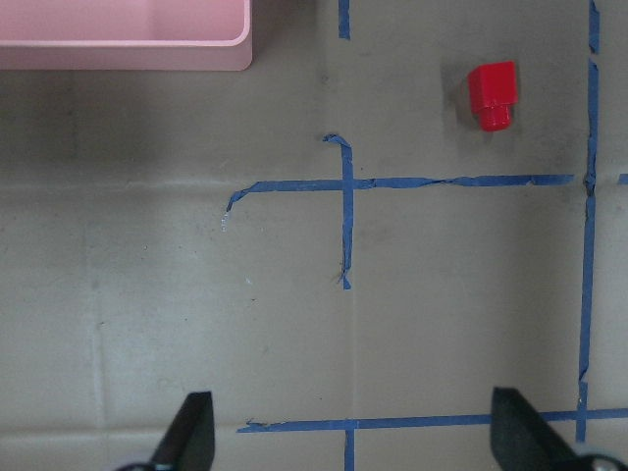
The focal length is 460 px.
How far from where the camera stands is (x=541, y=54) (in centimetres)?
43.2

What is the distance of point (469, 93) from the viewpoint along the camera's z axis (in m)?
0.432

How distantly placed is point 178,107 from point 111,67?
0.208ft

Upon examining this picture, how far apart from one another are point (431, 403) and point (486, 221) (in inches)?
7.53

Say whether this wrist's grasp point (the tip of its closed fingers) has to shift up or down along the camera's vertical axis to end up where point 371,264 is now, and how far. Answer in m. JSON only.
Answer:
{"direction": "up", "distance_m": 0.029}

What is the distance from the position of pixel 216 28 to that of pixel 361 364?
0.348 meters

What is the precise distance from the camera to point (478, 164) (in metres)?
0.440

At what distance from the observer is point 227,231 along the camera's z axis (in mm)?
438

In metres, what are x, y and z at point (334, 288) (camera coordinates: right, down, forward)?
(0.018, 0.052, 0.447)

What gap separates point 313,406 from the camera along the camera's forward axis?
1.500 feet

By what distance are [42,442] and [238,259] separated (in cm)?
27.0

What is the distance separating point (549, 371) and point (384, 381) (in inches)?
6.63

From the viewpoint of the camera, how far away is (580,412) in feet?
1.534

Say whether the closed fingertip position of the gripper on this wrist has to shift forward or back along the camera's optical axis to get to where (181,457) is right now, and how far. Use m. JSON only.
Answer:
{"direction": "back", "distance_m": 0.049}

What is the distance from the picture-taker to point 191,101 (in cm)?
42.5

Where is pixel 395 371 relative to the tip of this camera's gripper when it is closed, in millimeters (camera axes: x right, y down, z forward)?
(68, 78, 297)

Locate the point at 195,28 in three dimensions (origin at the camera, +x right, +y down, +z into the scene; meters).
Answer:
(-0.110, -0.189, 0.417)

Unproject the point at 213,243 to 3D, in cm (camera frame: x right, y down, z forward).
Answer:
(-9.9, 0.8, 43.9)

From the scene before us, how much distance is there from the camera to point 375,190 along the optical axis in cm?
43.9

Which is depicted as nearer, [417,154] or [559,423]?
[417,154]

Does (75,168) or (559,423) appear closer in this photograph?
(75,168)

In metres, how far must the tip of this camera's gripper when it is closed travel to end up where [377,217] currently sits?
0.295

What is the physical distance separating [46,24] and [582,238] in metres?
0.547

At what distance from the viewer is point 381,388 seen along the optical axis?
45.8 centimetres
